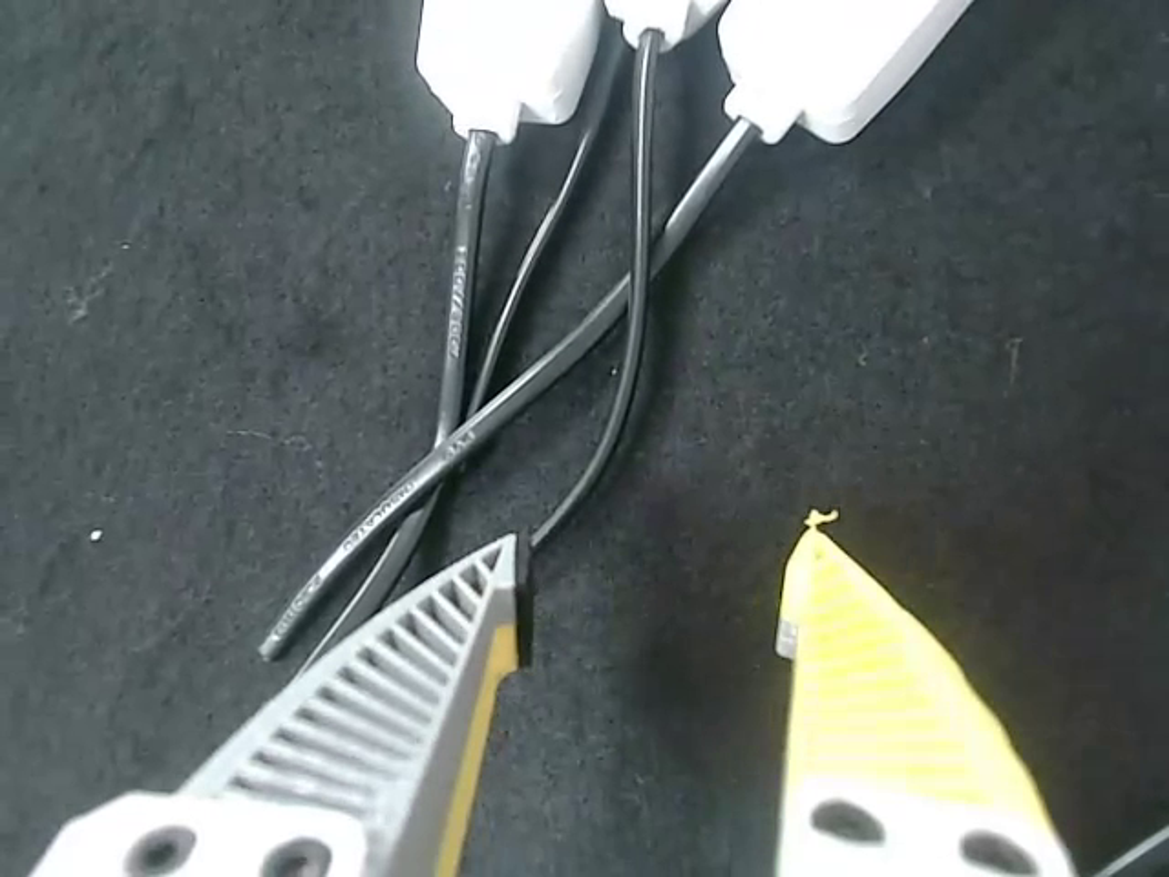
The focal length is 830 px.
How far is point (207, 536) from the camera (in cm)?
16.9
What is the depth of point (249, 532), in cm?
16.6
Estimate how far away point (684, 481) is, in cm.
14.6
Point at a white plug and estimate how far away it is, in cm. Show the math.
Pixel: (505, 63)
Endpoints: (419, 71), (589, 71)
Apparent span = 589 - 419 = 170 px
Actual span ~ 3.1 cm
Distance = focal length * actual span / apparent span = 830 * 3.1 / 170 = 15.1 cm
